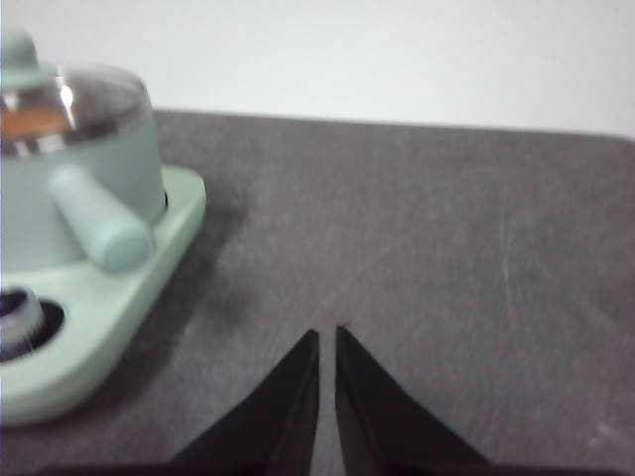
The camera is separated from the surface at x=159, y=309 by 339 millimetres.
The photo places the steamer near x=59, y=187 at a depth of 259 millimetres.
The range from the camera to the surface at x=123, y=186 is 294 millimetres.
